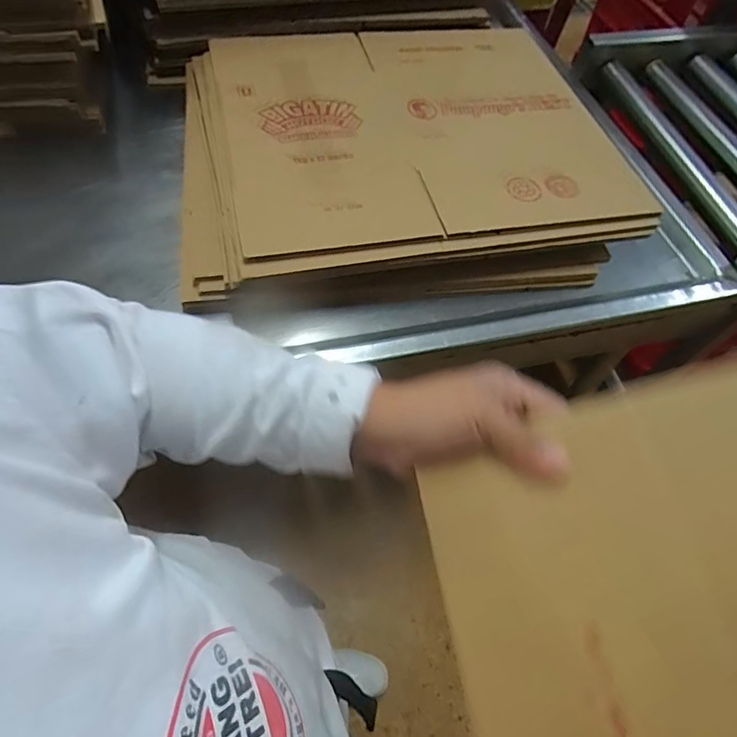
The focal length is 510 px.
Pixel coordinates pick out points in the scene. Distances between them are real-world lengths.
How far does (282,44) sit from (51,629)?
3.054ft

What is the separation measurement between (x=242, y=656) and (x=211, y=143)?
73.1 cm

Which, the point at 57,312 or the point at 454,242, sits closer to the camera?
the point at 57,312

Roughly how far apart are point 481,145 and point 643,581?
629mm

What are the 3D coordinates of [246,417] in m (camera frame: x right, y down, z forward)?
(-0.073, 0.029, 0.301)

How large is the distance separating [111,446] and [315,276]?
1.365ft

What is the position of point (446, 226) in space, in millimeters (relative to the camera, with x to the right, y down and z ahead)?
(97, -177, 634)

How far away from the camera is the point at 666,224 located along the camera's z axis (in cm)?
81.0

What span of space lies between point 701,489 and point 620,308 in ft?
1.608

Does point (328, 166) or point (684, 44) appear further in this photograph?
point (684, 44)

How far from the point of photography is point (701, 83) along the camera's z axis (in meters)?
1.013

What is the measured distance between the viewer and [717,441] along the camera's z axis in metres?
0.258

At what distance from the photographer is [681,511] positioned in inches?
10.00

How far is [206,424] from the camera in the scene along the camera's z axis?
0.307 m

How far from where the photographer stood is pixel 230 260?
60.9cm

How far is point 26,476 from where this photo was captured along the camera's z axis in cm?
17.6

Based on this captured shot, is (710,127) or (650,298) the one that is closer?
(650,298)

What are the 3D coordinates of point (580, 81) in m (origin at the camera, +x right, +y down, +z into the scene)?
(0.421, -0.570, 1.007)

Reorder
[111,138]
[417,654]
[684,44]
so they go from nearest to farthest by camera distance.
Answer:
1. [111,138]
2. [684,44]
3. [417,654]

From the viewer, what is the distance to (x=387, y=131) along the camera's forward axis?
72.4 centimetres

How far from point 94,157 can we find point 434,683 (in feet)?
4.235

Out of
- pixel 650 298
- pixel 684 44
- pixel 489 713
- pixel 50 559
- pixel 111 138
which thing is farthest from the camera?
pixel 684 44

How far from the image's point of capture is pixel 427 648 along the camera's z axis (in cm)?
121.2
